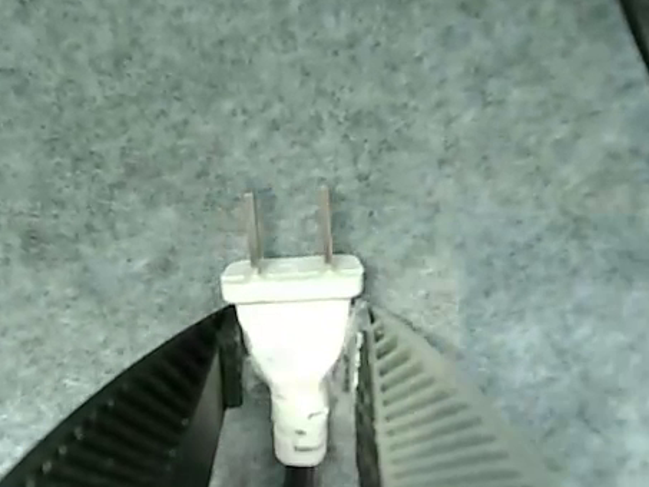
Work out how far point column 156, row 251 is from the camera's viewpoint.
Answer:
11.0 cm or so.
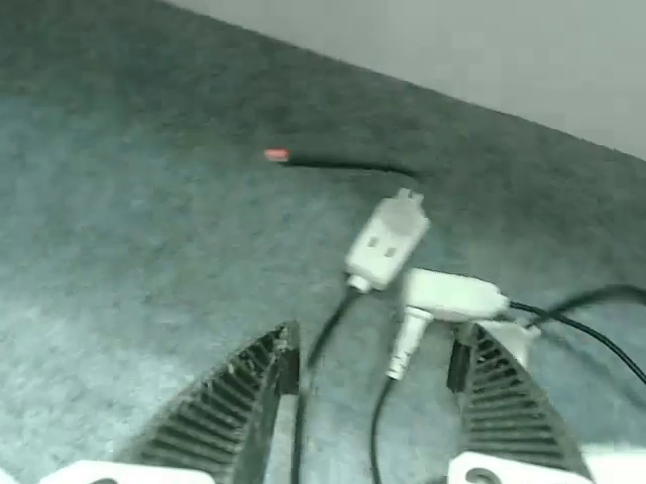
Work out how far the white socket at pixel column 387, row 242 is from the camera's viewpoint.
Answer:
26.0 cm or so.
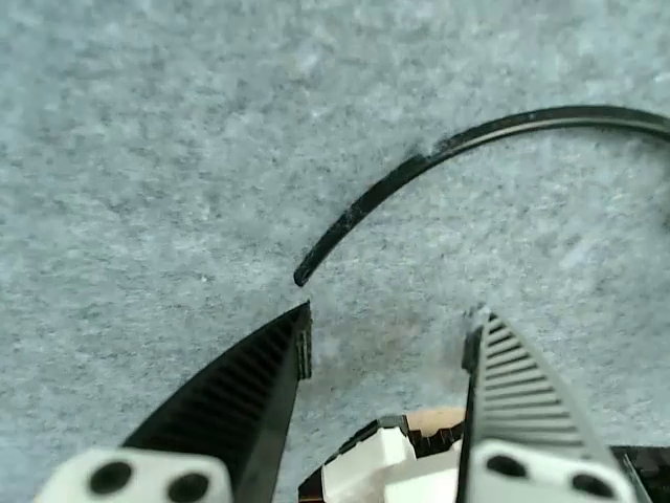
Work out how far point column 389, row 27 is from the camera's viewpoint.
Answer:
9.3 cm or so.
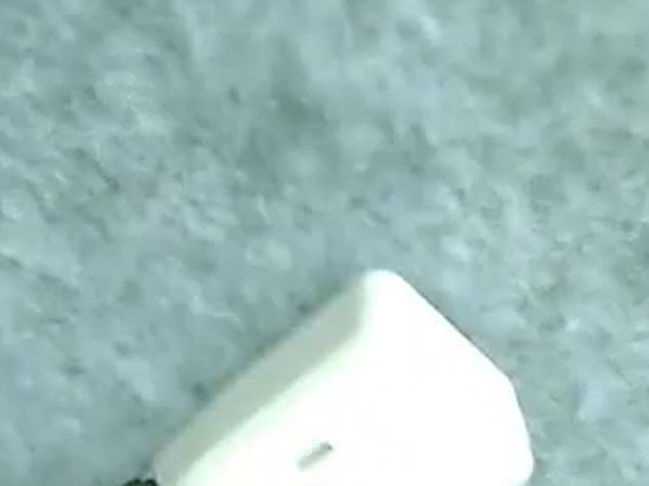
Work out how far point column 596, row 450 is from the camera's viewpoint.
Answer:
14.1 cm or so.
